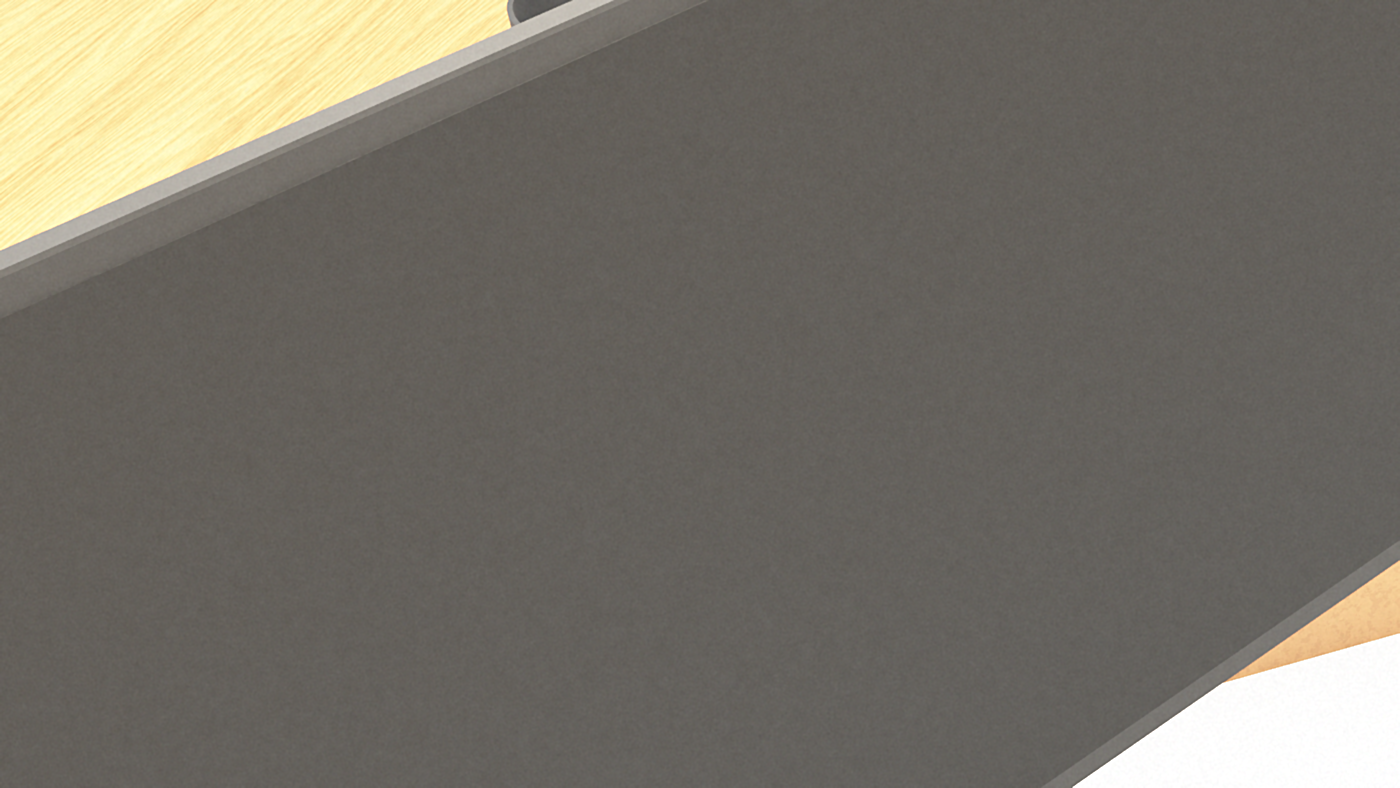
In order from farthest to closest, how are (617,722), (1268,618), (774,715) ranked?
1. (1268,618)
2. (774,715)
3. (617,722)

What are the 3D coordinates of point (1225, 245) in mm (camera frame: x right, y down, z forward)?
(149, -42, 773)

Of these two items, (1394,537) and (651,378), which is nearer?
(651,378)

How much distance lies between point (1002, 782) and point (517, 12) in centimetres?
63.1

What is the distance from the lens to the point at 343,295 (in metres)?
0.56

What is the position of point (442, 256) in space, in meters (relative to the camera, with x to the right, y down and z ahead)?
(-0.054, -0.029, 0.574)

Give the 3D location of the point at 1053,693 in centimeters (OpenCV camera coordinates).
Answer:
(10.7, 9.1, 82.4)

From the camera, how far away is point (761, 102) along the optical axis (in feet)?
2.02

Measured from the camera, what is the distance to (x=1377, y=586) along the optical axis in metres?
1.07

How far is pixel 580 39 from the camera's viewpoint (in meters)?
0.57

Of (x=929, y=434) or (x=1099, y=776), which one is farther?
(x=1099, y=776)

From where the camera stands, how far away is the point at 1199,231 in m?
0.76

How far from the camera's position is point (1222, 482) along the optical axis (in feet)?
2.73

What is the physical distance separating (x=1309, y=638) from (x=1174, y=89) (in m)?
0.41

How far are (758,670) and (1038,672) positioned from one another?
5.06 inches

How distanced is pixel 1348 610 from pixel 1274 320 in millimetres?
292

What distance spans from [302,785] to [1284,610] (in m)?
0.40

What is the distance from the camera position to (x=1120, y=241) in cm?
73.7

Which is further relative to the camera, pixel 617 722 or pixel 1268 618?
pixel 1268 618

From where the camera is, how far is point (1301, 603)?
0.90 meters

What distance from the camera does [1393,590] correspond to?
3.512ft

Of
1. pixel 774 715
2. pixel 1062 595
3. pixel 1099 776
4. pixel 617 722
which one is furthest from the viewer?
pixel 1099 776

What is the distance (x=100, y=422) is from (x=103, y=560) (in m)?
0.03
